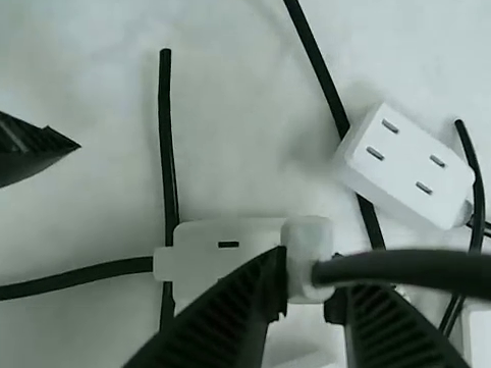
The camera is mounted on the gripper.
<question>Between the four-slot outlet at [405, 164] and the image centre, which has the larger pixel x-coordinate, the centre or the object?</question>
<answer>The object</answer>
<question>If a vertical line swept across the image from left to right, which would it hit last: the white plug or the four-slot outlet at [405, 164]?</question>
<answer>The four-slot outlet</answer>
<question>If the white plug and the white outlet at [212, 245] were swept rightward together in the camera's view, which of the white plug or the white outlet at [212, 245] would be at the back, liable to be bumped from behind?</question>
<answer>The white outlet</answer>
